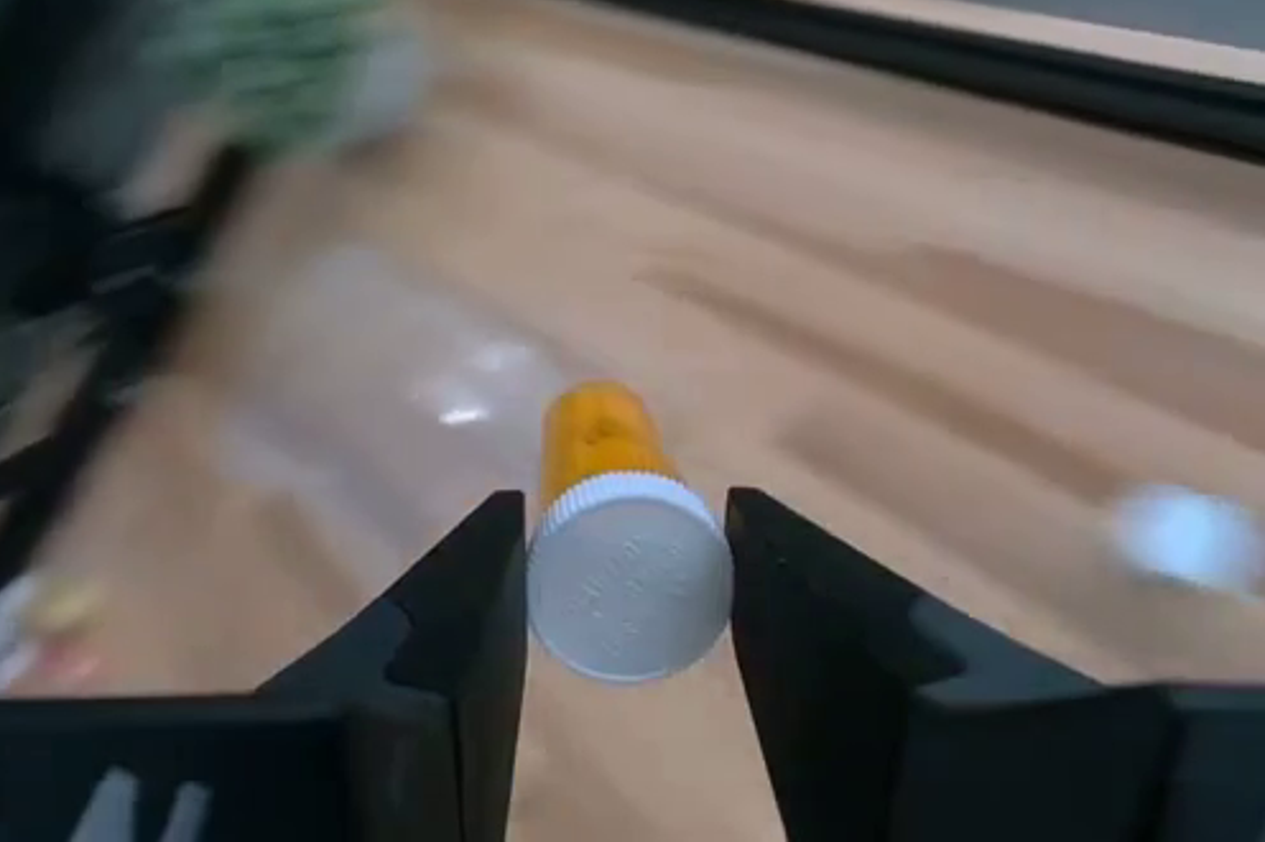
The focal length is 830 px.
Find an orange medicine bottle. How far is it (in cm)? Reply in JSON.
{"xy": [605, 524], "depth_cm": 9.4}
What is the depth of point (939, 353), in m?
0.351
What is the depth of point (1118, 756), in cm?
4.0
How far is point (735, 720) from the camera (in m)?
0.352
